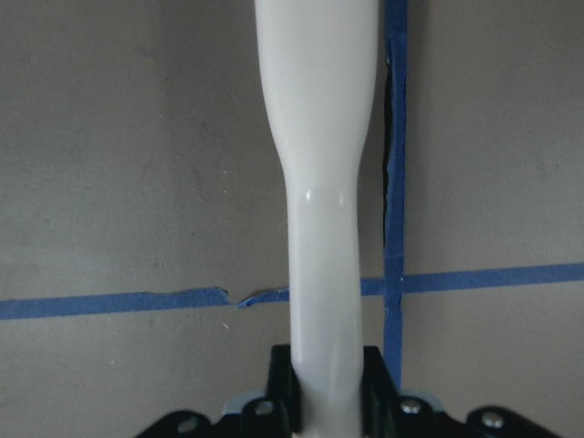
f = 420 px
Q: Estimate the true distance between the spot at x=458, y=417 and the spot at x=547, y=416. (in centimeters)
A: Looks like 5.3 cm.
Q: Estimate the true distance between the spot at x=46, y=301 and the spot at x=422, y=344. (in centimeters)
A: Looks like 19.2 cm.
Q: Estimate the true distance between the spot at x=497, y=182 and the spot at x=138, y=410. (in centimeters)
A: Looks like 21.8 cm.
Q: Does the camera see the spot at x=547, y=416 from a shorter distance than the spot at x=497, y=182? (yes/no)
A: No.
